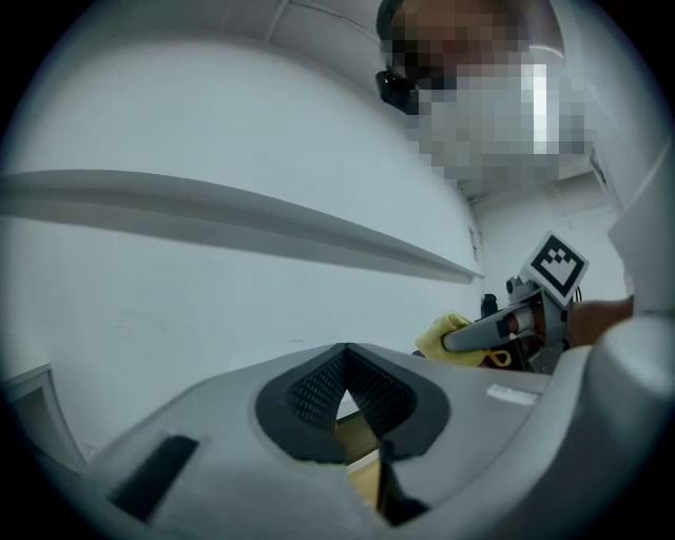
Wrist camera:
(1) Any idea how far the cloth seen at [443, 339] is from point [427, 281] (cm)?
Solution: ~128.0 cm
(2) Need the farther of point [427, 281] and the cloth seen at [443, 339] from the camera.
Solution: Point [427, 281], by depth.
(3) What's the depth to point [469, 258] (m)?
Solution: Approximately 1.769 m.
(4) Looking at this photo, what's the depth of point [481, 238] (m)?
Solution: I'd say 2.449 m.
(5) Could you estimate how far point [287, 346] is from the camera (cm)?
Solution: I'd estimate 58.9 cm.
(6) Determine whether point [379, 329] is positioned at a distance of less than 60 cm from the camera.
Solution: no
